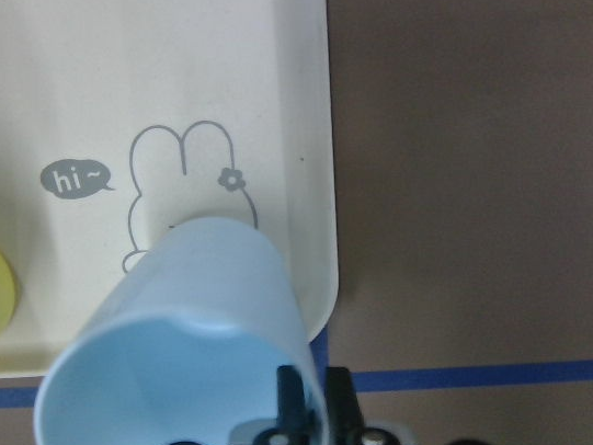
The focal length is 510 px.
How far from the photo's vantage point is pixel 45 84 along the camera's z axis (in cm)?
20.8

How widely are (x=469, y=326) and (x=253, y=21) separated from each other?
164 millimetres

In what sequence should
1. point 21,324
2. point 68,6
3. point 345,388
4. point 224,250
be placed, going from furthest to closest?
point 21,324 > point 68,6 > point 224,250 > point 345,388

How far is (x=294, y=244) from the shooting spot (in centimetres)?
22.5

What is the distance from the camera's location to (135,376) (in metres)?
0.164

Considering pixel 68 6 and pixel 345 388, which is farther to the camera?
pixel 68 6

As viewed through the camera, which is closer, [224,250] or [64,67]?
[224,250]

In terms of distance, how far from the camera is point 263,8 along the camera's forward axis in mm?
204

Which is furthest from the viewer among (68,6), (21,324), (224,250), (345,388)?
(21,324)

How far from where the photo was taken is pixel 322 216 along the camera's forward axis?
0.221 meters

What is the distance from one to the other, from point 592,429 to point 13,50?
12.26 inches

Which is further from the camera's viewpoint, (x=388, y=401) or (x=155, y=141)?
(x=388, y=401)

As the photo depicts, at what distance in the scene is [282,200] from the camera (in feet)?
0.723

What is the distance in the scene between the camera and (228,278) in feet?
0.473

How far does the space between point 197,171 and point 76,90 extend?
0.060m

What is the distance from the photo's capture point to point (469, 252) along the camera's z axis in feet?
0.748

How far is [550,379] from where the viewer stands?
241 mm

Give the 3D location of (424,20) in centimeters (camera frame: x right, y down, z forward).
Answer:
(5.2, -8.3, 20.7)

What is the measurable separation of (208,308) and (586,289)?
0.614 ft

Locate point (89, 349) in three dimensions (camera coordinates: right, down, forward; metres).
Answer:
(-0.062, 0.038, 0.151)

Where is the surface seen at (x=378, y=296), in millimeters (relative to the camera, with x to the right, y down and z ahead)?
(37, 34, 232)

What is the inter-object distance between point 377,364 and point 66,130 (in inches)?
6.83

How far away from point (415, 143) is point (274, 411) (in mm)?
122
